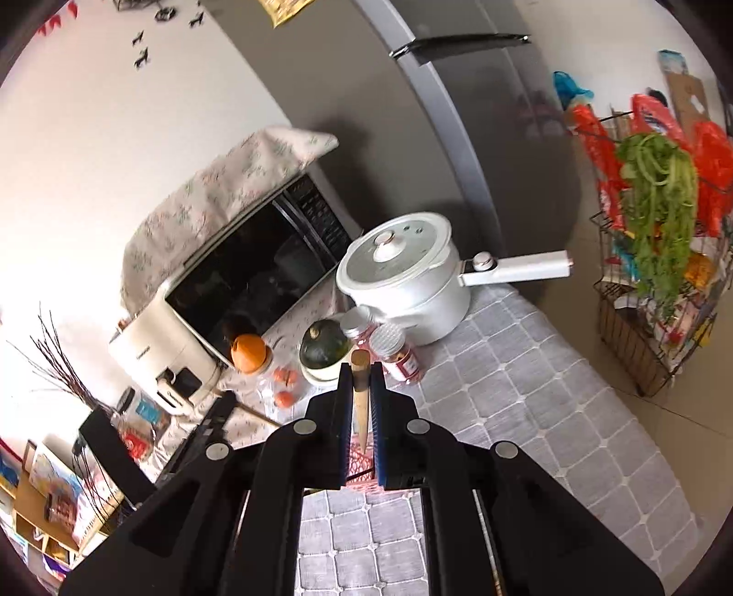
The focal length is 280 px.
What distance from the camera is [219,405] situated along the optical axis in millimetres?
226

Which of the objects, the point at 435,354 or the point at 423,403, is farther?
the point at 435,354

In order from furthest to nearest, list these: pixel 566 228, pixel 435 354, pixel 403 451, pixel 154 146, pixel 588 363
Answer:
pixel 566 228
pixel 154 146
pixel 435 354
pixel 588 363
pixel 403 451

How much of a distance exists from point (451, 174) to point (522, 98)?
39.8 centimetres

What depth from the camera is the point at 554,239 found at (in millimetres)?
789

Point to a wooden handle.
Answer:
(360, 394)

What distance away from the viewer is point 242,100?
0.717 metres

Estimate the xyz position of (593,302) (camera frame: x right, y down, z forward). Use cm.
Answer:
(73.8, -0.3, 67.6)

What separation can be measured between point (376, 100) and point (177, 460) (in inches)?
28.19

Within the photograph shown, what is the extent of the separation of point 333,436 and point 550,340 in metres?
0.461

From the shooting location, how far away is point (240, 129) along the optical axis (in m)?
0.756

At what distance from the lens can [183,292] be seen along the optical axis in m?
0.530

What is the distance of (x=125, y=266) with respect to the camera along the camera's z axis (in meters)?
0.417

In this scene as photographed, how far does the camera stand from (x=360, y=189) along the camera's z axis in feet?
2.811

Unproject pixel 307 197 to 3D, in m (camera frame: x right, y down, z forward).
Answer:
(-0.129, -0.252, 0.632)

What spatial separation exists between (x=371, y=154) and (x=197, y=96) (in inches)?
25.57

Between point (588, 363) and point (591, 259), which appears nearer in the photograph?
point (588, 363)

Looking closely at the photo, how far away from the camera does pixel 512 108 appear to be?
1.710ft
